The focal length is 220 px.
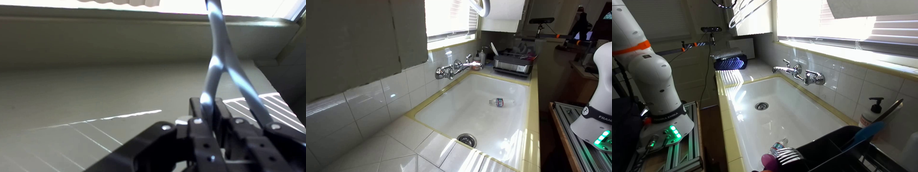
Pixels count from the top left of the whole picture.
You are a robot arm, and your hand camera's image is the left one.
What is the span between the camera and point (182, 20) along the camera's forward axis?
331 mm

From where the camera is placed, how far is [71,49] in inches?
12.03

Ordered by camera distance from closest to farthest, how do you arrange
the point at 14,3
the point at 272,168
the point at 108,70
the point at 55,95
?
the point at 272,168 < the point at 14,3 < the point at 55,95 < the point at 108,70

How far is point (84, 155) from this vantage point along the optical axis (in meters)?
0.25

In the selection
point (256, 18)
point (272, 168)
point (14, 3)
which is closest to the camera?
point (272, 168)

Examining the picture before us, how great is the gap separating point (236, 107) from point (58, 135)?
10.31 inches

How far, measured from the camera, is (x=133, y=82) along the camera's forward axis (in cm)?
33.6

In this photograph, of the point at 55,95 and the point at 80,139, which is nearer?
the point at 80,139

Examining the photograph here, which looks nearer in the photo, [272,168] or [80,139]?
[272,168]

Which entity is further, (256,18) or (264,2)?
(256,18)

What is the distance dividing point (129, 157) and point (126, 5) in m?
0.24

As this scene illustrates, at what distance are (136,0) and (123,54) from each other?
0.278ft

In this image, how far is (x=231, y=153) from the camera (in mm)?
125

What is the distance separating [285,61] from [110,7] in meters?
0.42

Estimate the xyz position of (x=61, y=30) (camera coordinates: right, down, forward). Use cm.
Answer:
(-11.5, -6.9, 28.2)

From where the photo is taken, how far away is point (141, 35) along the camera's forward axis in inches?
12.81

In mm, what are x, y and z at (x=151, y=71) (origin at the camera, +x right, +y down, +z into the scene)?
(-3, -24, 359)

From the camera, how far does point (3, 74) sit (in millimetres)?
294

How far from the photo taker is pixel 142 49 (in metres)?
0.34

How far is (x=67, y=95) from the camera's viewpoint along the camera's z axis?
295mm

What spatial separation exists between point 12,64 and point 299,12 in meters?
0.46

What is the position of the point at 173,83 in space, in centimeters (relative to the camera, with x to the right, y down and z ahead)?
(3.4, -0.4, 35.4)

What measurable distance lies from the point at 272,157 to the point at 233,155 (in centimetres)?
3.5
